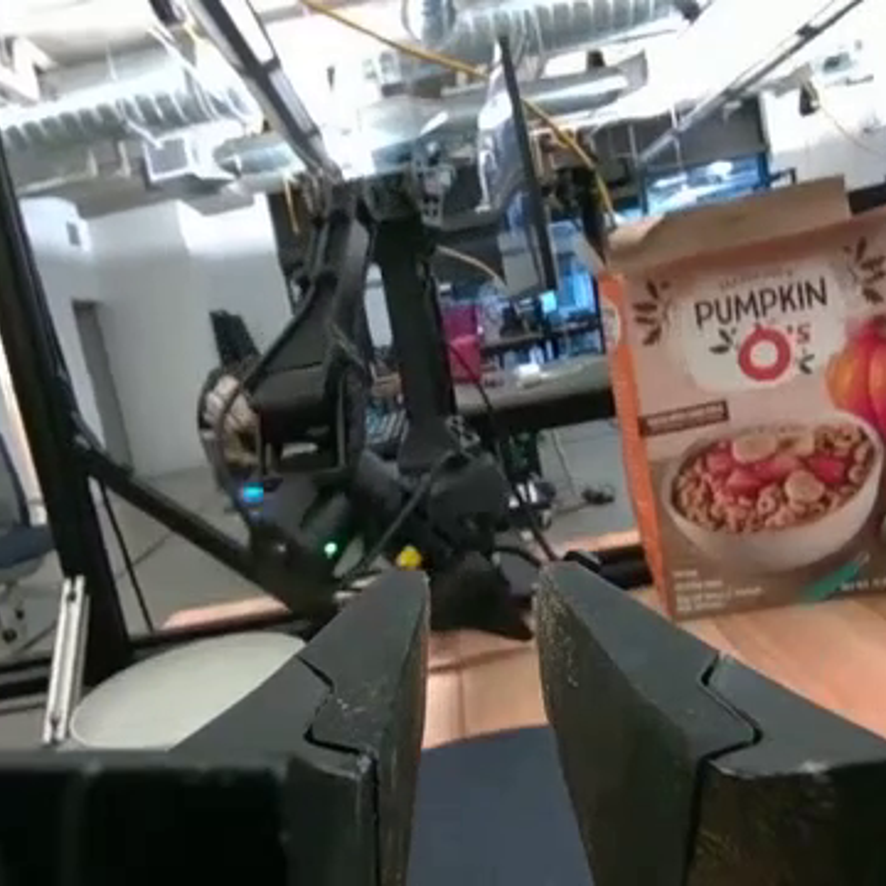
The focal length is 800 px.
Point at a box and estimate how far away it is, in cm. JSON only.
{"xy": [759, 419], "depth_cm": 61.1}
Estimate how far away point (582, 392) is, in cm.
120.5
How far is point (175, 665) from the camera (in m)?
0.723
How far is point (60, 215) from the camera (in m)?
5.106
